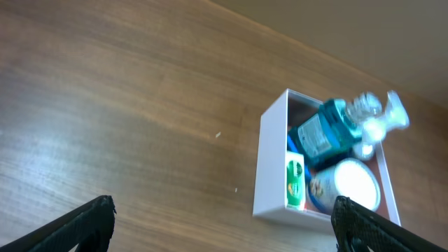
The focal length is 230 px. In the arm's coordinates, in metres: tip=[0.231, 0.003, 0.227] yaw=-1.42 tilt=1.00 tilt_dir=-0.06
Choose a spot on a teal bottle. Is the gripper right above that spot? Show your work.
Teal bottle: pixel (327, 135)
Spot straight below the gripper: (162, 237)
Offset right in the image ~ 0.215 m
Offset up in the image ~ 0.141 m
Image right, in the arm's axes = (cos(yaw), sin(yaw)) = (cos(-1.42), sin(-1.42)) = (0.150, -0.989)
Image up, in the arm's axes = (-sin(yaw), cos(yaw)) = (0.989, 0.150)
Move = offset right * image right + offset up * image up = 0.215 * (0.150, -0.989) + 0.141 * (0.989, 0.150) = (0.172, -0.191) m
Target = tip + move = (0.231, 0.003) + (0.172, -0.191) = (0.403, -0.188) m
Length of the move = sqrt(0.172**2 + (-0.191)**2) = 0.257 m
Lined up (within 0.02 m)? 0.257 >= 0.02, so no
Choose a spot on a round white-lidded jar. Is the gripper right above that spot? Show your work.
Round white-lidded jar: pixel (347, 179)
Spot straight below the gripper: (162, 237)
Offset right in the image ~ 0.255 m
Offset up in the image ~ 0.083 m
Image right, in the arm's axes = (cos(yaw), sin(yaw)) = (cos(-1.42), sin(-1.42)) = (0.150, -0.989)
Image up, in the arm's axes = (-sin(yaw), cos(yaw)) = (0.989, 0.150)
Move = offset right * image right + offset up * image up = 0.255 * (0.150, -0.989) + 0.083 * (0.989, 0.150) = (0.120, -0.240) m
Target = tip + move = (0.231, 0.003) + (0.120, -0.240) = (0.351, -0.237) m
Length of the move = sqrt(0.120**2 + (-0.240)**2) = 0.268 m
Lined up (within 0.02 m)? 0.268 >= 0.02, so no
